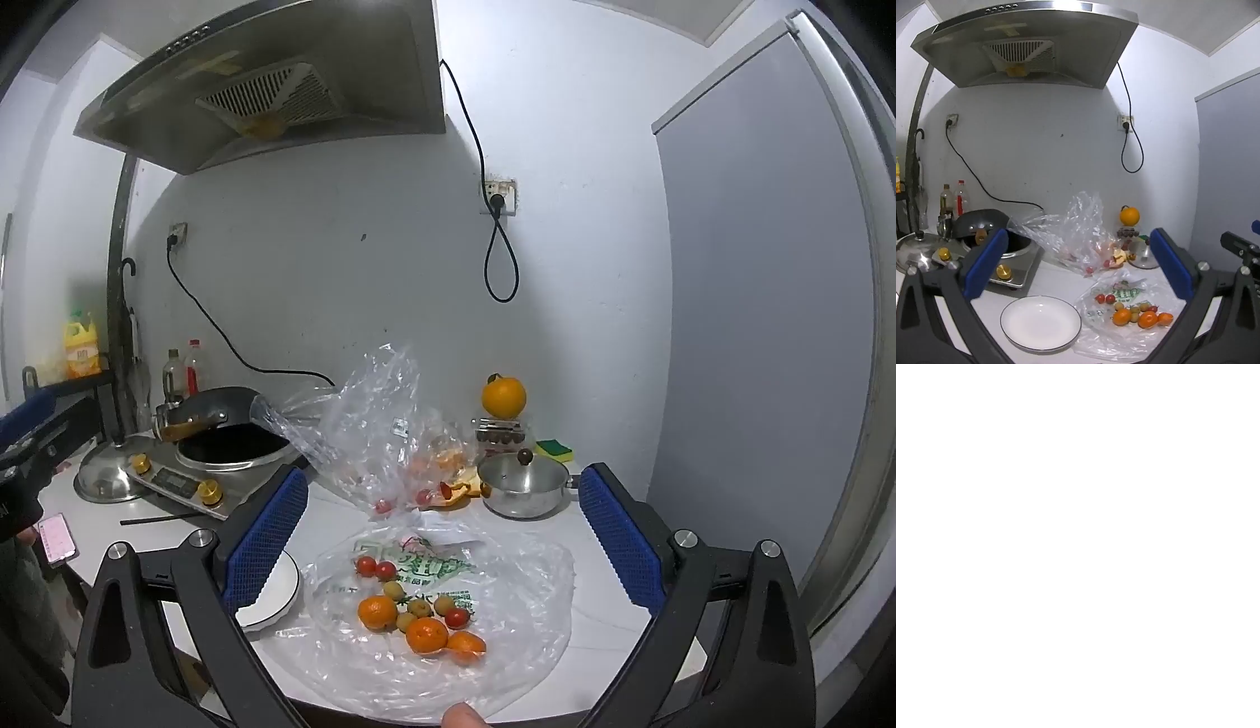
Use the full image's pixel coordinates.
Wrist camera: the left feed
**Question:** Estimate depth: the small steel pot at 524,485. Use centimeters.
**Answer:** Estimated at 55.2 cm.

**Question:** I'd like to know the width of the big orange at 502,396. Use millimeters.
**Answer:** The big orange at 502,396: about 96 mm.

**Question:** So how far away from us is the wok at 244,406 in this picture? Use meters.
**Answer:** Its depth is about 0.649 m.

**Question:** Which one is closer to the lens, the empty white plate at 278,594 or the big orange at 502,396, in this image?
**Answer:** The empty white plate is the nearer one.

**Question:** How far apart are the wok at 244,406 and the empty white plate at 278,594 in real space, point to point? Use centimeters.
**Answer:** Close to 44.1 cm.

